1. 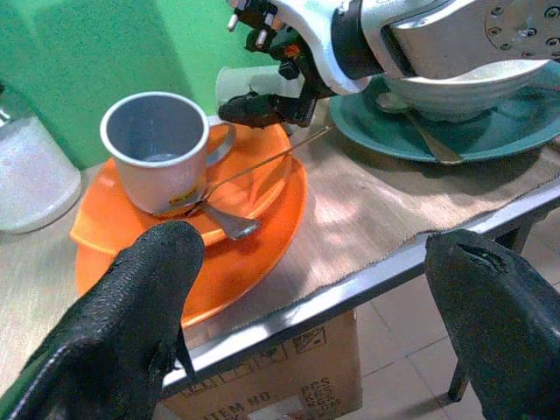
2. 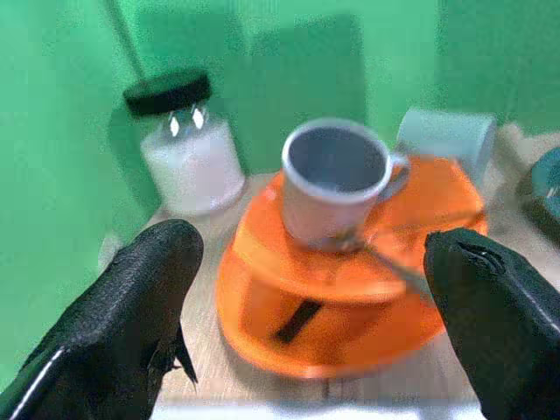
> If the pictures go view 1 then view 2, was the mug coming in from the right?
No
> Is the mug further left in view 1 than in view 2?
Yes
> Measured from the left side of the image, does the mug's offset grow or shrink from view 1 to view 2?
Grow
